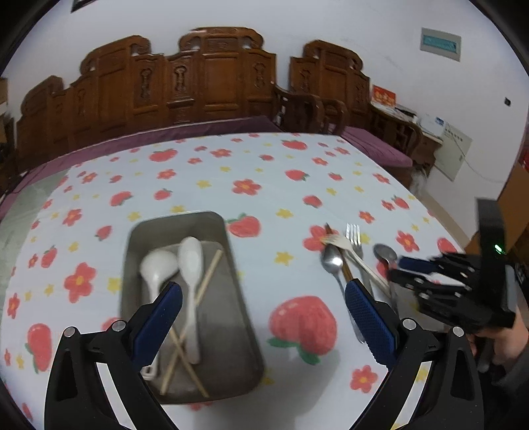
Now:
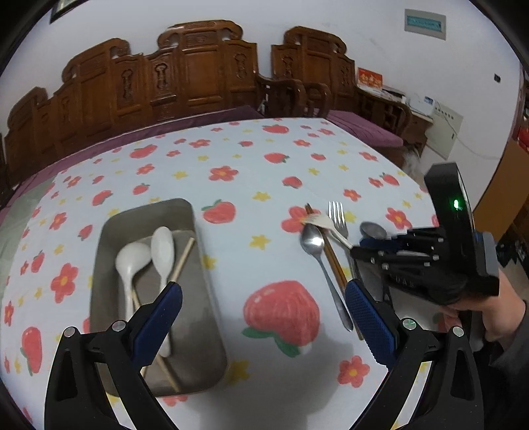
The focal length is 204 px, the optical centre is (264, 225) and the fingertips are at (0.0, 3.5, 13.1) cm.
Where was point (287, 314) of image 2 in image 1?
[309, 326]
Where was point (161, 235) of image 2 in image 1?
[189, 245]
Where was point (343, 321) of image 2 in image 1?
[356, 334]
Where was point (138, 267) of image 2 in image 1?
[165, 275]
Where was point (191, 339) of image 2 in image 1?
[220, 347]
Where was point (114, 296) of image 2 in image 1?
[139, 302]
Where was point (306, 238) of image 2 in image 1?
[327, 257]
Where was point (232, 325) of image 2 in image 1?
[259, 335]
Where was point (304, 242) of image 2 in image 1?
[325, 261]
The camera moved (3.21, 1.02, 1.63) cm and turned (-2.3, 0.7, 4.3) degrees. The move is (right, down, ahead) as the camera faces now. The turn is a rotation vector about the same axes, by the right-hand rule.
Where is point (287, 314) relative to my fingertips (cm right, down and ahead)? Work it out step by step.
In image 1: (309, 326)
Lens distortion: too large to triangulate
Estimated depth ≈ 19.5 cm
Right of the camera ≈ 2.4 cm
Down from the camera ≈ 9.2 cm
From the fingertips = (right, down, depth) − fingertips = (2.4, 9.2, 19.5) − (0.0, 3.5, 13.1) = (2.4, 5.7, 6.4) cm
Between the fingers? no
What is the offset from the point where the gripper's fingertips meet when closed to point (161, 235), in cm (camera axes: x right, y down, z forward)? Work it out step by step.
In image 1: (189, 245)
Lens distortion: too large to triangulate
Estimated depth ≈ 22.9 cm
Right of the camera ≈ -12.7 cm
Down from the camera ≈ 1.2 cm
From the fingertips = (right, down, depth) − fingertips = (-12.7, 1.2, 22.9) − (0.0, 3.5, 13.1) = (-12.7, -2.3, 9.8) cm
Between the fingers? no
